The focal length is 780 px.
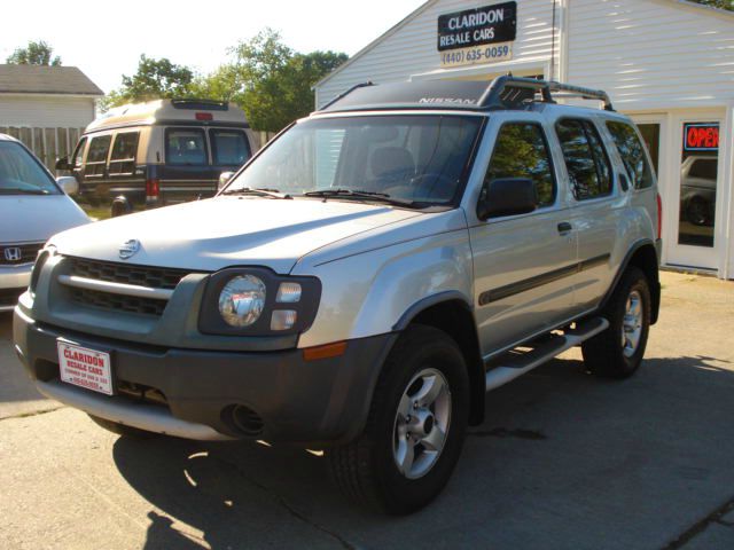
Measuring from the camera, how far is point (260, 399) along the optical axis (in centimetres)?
295

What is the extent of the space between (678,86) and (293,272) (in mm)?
9049

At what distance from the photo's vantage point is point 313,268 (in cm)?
307

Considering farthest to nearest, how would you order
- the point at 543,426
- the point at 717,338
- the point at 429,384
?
the point at 717,338 > the point at 543,426 > the point at 429,384

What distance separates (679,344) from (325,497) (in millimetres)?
4423

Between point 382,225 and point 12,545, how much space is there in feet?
6.82

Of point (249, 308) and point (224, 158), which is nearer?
point (249, 308)

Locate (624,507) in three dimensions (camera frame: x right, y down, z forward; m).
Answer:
(1.21, 1.09, 3.67)

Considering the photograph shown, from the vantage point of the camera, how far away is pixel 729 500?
3.76 m

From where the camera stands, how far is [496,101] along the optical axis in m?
4.46

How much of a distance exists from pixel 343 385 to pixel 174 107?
9581 mm

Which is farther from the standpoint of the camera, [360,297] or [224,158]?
[224,158]

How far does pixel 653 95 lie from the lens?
10773mm

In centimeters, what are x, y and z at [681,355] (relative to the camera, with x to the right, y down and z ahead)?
(265, 68, 655)

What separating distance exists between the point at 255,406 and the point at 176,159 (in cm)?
926

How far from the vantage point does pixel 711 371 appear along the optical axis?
6.05 m

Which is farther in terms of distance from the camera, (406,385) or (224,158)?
(224,158)

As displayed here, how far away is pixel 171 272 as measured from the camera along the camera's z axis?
3201mm

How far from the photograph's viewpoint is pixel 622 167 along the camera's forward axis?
570 centimetres

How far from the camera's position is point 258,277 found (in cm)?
304

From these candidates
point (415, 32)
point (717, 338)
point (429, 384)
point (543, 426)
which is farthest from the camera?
point (415, 32)

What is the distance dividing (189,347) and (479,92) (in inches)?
96.2

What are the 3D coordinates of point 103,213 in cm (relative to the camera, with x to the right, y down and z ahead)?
(-439, -102, 1302)
